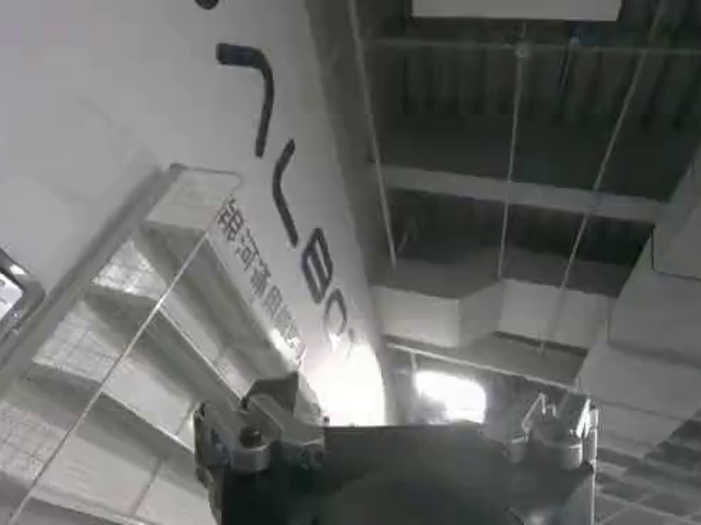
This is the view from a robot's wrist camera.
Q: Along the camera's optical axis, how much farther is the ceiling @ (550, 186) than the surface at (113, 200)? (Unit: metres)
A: 2.06
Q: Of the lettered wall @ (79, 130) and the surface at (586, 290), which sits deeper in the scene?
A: surface at (586, 290)
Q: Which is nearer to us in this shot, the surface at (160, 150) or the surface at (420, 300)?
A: surface at (160, 150)
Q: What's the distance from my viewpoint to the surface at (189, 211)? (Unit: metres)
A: 2.04
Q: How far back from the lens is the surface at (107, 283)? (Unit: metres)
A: 1.86
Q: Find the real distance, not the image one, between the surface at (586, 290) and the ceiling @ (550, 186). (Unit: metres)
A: 1.75
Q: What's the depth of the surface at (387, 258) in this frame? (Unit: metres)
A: 6.20
